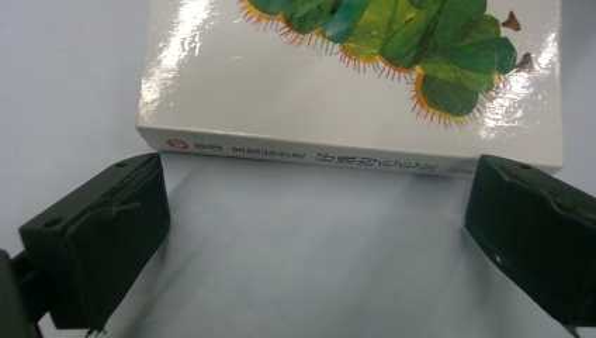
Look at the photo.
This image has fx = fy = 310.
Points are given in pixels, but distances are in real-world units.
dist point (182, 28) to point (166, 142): 32 mm
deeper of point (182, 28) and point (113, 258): Point (182, 28)
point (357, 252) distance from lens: 91 mm
